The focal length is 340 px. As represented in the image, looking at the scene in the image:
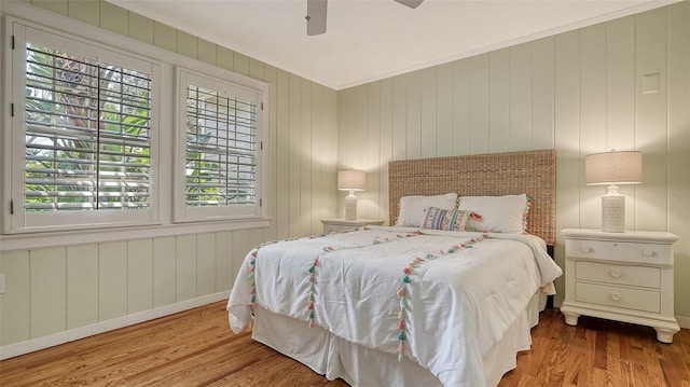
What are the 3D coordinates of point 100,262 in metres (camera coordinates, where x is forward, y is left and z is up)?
(2.56, 1.86, -0.53)

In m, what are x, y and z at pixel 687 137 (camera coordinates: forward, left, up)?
(2.58, -2.63, 0.43)

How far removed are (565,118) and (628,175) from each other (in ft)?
2.69

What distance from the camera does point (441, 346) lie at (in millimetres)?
1403

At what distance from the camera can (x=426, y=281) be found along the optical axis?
1511 millimetres

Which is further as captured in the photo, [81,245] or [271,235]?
[271,235]

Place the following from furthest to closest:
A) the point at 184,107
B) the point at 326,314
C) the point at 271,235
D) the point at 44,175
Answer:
the point at 271,235, the point at 184,107, the point at 44,175, the point at 326,314

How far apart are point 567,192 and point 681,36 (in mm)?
1423

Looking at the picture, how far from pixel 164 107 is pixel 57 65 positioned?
0.74 meters

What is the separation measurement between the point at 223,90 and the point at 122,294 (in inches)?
80.0

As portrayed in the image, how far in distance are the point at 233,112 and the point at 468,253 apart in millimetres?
2652

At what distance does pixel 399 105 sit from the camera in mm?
4141

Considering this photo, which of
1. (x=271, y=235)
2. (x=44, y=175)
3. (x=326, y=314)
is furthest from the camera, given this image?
(x=271, y=235)

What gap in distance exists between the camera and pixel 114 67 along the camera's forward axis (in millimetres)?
2607

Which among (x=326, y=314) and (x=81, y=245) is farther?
(x=81, y=245)

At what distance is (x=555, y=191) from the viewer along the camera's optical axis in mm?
3086

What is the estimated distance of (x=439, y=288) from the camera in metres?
1.46

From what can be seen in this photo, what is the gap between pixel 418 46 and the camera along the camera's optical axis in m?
3.47

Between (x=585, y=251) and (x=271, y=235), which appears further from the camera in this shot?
(x=271, y=235)

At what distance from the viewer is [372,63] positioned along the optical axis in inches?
154

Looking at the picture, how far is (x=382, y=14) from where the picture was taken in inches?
112

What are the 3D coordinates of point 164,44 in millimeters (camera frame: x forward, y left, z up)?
(2934, 1578, 1300)

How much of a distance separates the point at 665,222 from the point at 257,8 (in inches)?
145
